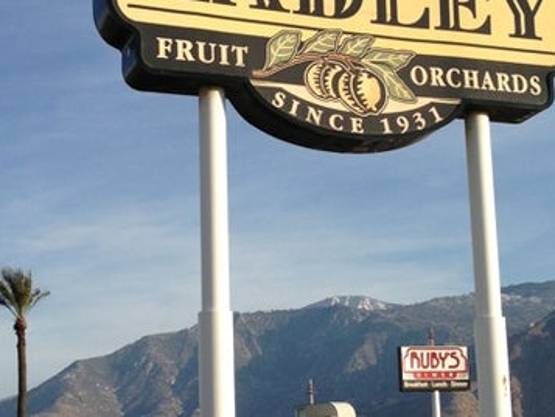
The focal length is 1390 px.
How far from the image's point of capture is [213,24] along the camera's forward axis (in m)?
17.1

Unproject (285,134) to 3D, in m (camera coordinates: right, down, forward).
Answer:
(0.10, -0.95, 17.94)

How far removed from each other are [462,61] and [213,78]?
3.64 m

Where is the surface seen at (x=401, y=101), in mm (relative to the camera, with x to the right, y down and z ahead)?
(1624, -1393, 18119)

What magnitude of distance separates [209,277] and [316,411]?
595 inches

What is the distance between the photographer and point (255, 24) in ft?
56.8

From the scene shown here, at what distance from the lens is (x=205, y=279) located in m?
16.5

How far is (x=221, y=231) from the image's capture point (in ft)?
54.2

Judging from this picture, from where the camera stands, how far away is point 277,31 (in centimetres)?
1740

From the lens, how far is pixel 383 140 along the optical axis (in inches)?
712

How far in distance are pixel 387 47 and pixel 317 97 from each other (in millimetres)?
1268

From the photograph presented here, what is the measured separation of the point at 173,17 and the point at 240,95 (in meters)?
1.28

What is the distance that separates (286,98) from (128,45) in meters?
2.04

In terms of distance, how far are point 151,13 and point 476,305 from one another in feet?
18.9

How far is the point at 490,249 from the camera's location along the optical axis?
18259mm

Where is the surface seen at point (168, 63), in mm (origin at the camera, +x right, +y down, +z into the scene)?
(-1295, -1735, 16718)

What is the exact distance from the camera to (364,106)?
1786cm

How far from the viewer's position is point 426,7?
18455 mm
